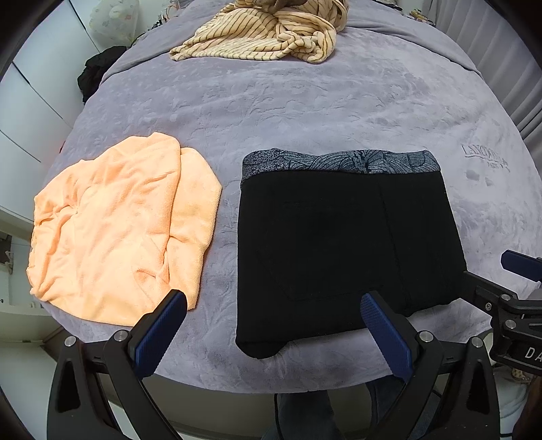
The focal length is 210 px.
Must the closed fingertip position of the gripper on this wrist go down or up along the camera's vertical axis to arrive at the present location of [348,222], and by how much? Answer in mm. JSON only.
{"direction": "up", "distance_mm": 42}

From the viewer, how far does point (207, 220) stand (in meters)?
0.263

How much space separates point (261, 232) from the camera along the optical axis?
201 mm

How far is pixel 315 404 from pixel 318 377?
0.585ft

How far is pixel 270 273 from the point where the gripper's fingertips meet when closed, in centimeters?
6.1

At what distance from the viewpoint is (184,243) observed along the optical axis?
9.99 inches

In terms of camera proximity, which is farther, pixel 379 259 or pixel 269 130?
pixel 269 130

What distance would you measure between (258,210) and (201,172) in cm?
13.4

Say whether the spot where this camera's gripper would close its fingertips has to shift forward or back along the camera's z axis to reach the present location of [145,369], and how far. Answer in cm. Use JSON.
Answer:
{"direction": "back", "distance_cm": 7.2}

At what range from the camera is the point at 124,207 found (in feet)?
0.881

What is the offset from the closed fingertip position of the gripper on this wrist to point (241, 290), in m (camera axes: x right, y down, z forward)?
(-0.029, 0.023, 0.062)

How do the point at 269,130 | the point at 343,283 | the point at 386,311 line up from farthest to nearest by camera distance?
the point at 269,130 → the point at 343,283 → the point at 386,311

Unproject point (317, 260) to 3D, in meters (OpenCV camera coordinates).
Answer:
(0.043, 0.028, 0.192)

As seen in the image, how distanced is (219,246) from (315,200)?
0.134 m

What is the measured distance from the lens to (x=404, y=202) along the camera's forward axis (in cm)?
20.1

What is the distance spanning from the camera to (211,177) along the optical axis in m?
0.282

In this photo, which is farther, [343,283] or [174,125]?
[174,125]

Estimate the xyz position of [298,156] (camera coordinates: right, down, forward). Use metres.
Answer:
(0.030, -0.083, 0.223)

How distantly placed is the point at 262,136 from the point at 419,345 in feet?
1.060

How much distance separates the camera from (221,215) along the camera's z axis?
27.2 centimetres

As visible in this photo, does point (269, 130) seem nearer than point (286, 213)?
No

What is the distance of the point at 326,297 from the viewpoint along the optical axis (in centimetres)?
18.3

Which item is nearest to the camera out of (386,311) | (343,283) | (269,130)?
(386,311)

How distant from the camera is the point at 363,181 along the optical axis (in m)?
0.212

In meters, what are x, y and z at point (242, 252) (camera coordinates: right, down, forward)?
(-0.028, 0.021, 0.200)

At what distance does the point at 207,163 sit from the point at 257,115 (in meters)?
0.121

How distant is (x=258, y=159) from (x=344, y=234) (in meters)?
0.122
